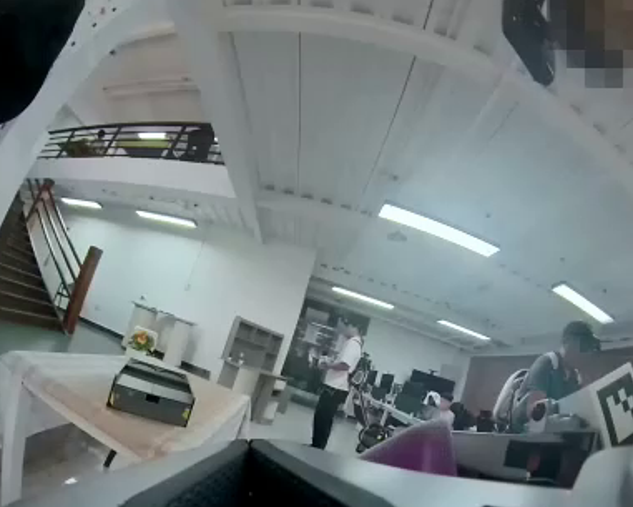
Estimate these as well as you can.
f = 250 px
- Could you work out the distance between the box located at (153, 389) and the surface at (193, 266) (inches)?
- That's roughly 154.4 inches.
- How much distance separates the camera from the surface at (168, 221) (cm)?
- The surface at (168, 221) sits about 388.9 centimeters away.
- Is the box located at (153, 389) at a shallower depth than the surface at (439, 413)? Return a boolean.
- True
